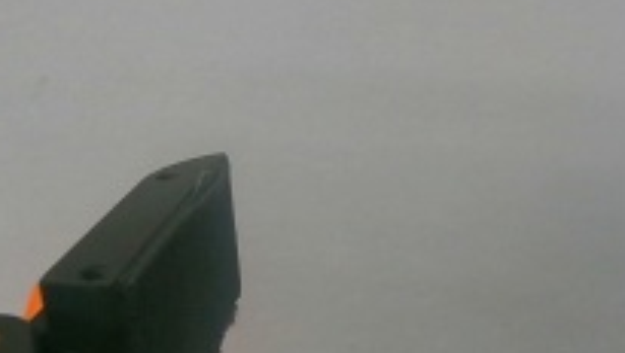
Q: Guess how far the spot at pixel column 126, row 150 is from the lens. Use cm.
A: 19.0
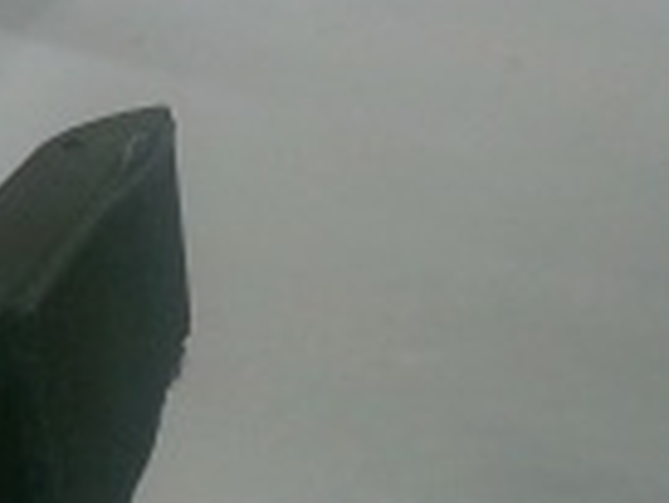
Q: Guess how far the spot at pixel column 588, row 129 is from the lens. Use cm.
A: 18.2
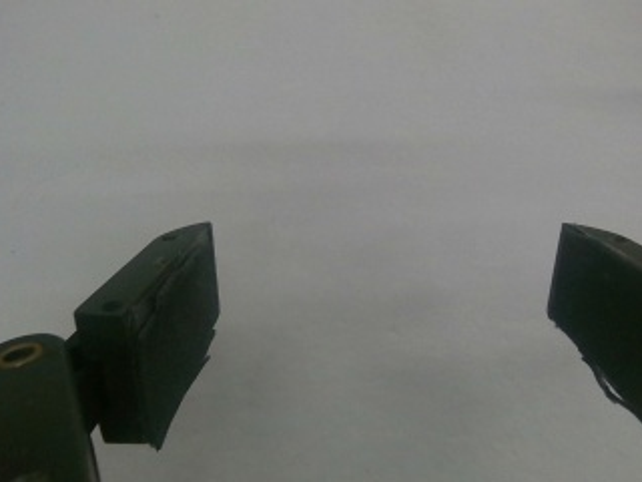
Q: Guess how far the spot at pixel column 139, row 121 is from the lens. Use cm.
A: 16.1
